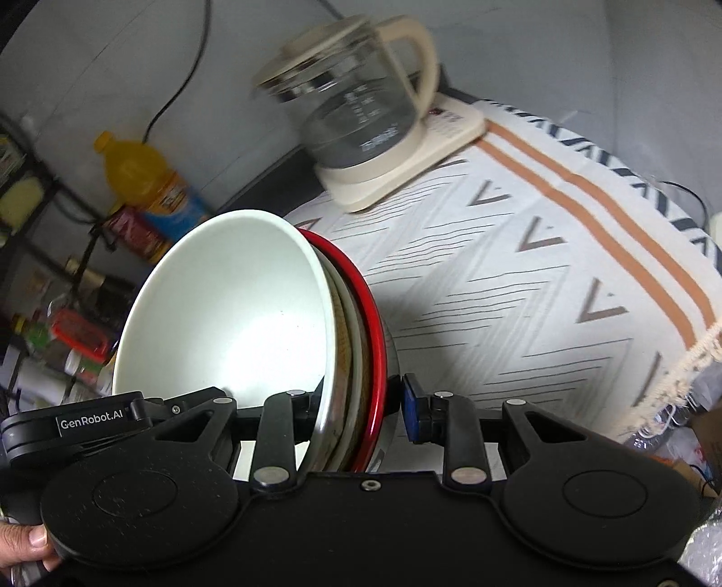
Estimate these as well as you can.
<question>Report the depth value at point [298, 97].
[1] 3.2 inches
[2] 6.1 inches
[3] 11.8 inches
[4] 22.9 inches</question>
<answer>[3]</answer>
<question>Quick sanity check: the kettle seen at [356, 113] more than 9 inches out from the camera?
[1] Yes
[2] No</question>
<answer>[1]</answer>
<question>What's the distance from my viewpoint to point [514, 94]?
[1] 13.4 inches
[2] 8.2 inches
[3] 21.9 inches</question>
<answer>[3]</answer>
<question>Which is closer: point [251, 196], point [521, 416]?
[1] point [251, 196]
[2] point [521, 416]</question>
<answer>[2]</answer>
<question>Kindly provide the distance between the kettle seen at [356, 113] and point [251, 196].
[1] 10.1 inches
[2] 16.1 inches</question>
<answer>[1]</answer>
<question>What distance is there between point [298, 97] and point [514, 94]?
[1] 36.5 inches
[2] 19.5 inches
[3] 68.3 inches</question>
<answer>[2]</answer>
